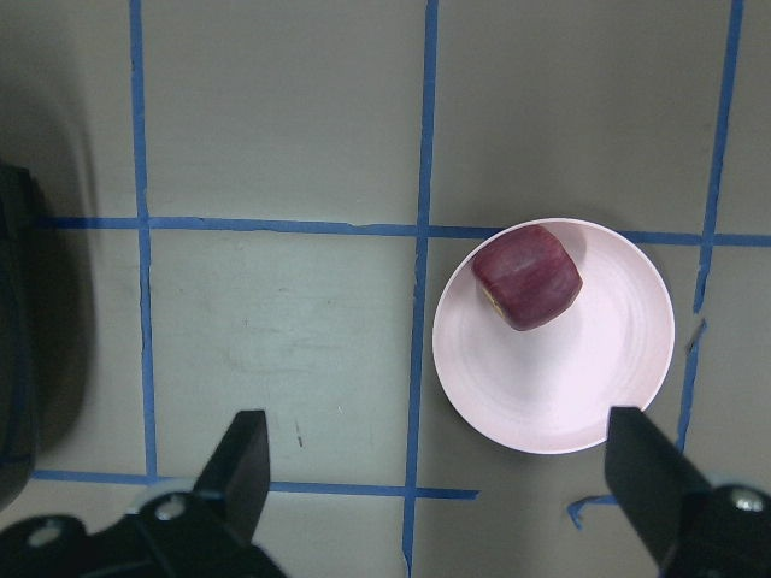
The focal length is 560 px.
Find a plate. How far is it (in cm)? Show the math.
Position in the image: (536, 390)
Edge pixels: (457, 408), (648, 260)
Size in pixels = √((648 - 457)² + (408 - 260)²) = 242 px
Real size ≈ 19.4 cm
Distance = focal length × real size / size in pixels = 560 × 19.4 / 242 = 44.9 cm
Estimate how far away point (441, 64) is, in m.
0.451
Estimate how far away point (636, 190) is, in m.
0.463
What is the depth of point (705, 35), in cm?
44.2
